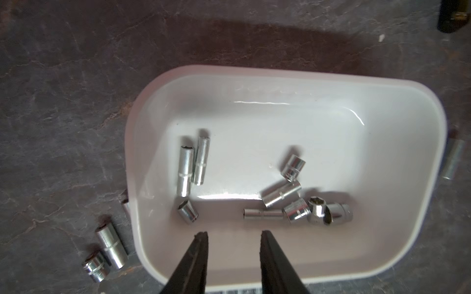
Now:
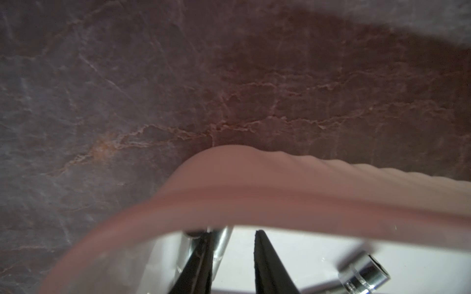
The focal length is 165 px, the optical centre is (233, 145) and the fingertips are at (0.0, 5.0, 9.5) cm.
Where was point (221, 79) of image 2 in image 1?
[190, 59]
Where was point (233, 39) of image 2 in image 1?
[193, 38]
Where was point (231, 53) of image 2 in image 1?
[193, 45]
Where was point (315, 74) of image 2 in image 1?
[238, 51]
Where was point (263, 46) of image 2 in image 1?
[209, 40]
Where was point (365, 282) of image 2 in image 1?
[295, 169]
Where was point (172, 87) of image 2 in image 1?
[164, 66]
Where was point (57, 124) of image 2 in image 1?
[101, 95]
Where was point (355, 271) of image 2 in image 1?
[288, 165]
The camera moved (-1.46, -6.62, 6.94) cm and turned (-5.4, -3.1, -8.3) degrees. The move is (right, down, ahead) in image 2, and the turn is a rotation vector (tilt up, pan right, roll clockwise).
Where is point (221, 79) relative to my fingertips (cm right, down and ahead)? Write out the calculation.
Same point in image 1: (190, 59)
Lens distortion: small, but non-square pixels can throw off triangulation
Estimated depth ~ 8.3 cm
Right of the camera ~ -0.6 cm
Down from the camera ~ -3.1 cm
Offset = (right, down, depth) - fingertips = (-0.6, -3.1, 8.3) - (0.0, 5.0, 9.5) = (-0.6, -8.1, -1.2) cm
Would the fingertips close on that exact spot? no
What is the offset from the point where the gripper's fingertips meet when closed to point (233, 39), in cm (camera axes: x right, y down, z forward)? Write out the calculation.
Same point in image 1: (193, 38)
Lens distortion: small, but non-square pixels can throw off triangulation
Estimated depth ~ 7.8 cm
Right of the camera ~ 0.0 cm
Down from the camera ~ -4.7 cm
Offset = (right, down, depth) - fingertips = (0.0, -4.7, 7.8) - (0.0, 5.0, 9.5) = (0.0, -9.7, -1.7) cm
Would the fingertips close on that exact spot? no
